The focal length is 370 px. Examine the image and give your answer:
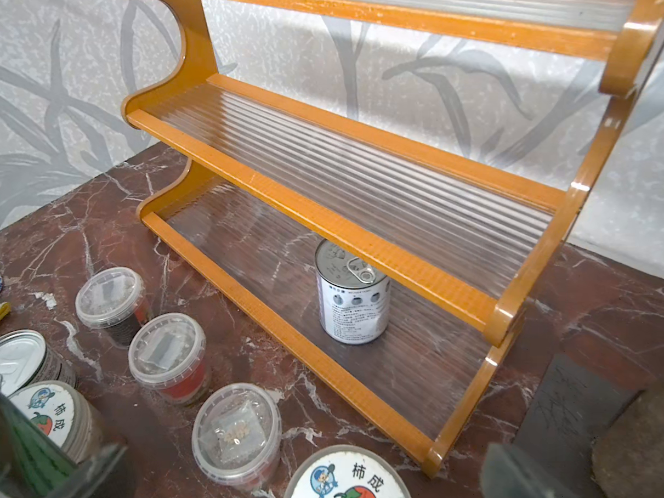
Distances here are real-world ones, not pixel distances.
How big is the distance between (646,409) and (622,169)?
0.297 metres

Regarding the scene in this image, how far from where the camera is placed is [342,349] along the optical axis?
39.6cm

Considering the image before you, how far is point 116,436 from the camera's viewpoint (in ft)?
1.105

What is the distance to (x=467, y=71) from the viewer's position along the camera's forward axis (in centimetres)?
49.8

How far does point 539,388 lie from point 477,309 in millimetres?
184

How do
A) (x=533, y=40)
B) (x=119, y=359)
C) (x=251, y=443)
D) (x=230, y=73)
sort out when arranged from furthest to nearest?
(x=230, y=73)
(x=119, y=359)
(x=251, y=443)
(x=533, y=40)

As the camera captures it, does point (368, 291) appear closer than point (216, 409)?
No

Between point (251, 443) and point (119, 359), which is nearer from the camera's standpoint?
point (251, 443)

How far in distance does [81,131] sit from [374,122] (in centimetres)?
55.1

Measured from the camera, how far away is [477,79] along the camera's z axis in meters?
0.495

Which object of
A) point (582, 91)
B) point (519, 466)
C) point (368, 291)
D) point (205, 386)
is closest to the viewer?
point (519, 466)

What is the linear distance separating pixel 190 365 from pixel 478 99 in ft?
1.527

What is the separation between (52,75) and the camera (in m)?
0.610

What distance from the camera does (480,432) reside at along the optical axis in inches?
13.43

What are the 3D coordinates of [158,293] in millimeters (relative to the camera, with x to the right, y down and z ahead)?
(-227, 54, 465)

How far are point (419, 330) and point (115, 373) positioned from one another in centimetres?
33.5

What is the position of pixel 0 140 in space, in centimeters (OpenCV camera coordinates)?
(-55.9, -17.1, 58.3)

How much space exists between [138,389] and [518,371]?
0.390 meters

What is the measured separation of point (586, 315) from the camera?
419 mm

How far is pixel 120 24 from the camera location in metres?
0.663

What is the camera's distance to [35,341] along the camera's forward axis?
35.0 cm

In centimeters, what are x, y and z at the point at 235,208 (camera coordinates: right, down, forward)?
(-15.3, -6.0, 57.0)

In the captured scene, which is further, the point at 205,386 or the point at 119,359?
the point at 119,359
